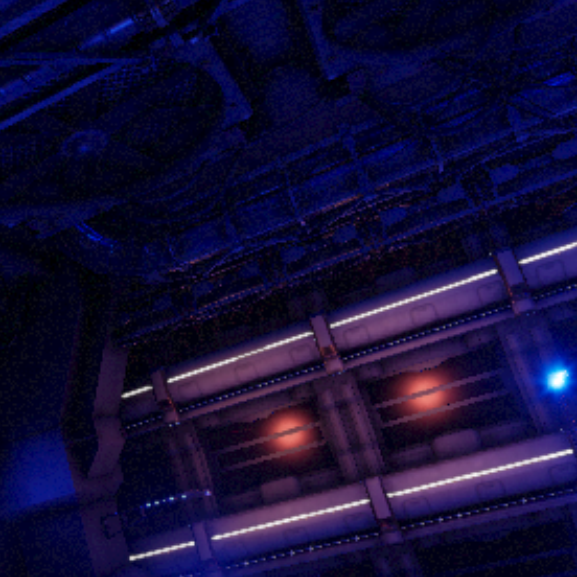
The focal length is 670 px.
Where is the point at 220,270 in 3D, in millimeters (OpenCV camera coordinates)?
(-1924, -442, 17659)

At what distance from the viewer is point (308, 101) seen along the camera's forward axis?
560 inches

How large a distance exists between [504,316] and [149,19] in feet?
50.6

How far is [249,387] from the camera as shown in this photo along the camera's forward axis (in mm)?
19715

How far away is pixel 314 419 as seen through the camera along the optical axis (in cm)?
2006

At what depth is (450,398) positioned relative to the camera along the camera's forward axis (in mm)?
19500

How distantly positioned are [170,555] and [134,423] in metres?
4.03

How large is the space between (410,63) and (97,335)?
10.4 metres

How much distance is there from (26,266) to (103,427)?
4.89 metres

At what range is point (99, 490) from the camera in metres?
17.5

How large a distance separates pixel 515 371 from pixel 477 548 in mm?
4805

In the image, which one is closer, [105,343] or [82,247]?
[82,247]

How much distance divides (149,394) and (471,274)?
9529 millimetres

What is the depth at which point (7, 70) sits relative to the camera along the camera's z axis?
4924mm

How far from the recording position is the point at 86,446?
17.0 m

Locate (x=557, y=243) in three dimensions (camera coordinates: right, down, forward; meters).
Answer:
(6.39, -1.06, 18.44)

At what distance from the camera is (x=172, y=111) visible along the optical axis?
35.8 feet

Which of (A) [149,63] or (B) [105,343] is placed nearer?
(A) [149,63]

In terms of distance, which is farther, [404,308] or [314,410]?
[314,410]

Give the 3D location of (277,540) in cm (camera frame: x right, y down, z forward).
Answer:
(-46, 700, 1852)

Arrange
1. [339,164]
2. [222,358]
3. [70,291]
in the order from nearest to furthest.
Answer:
1. [339,164]
2. [70,291]
3. [222,358]

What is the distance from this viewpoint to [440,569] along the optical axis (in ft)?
61.9

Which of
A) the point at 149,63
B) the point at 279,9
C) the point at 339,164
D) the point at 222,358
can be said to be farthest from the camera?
the point at 222,358
